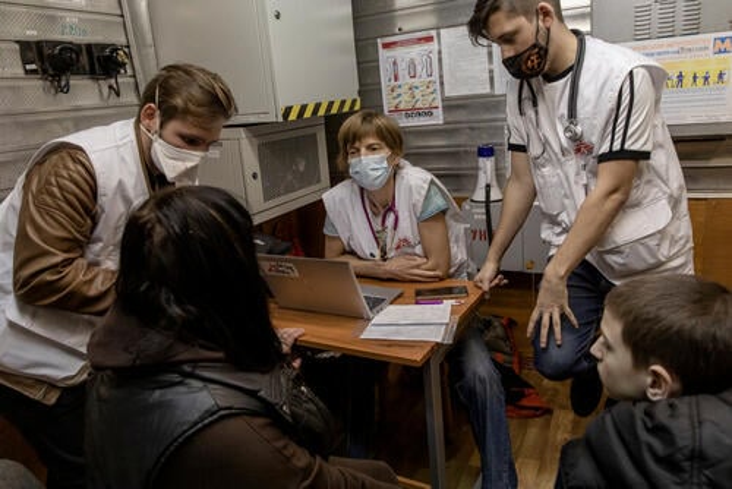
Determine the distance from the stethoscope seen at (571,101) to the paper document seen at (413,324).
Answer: 66.3 centimetres
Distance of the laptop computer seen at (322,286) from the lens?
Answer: 185.2 centimetres
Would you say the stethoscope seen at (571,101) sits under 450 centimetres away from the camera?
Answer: yes
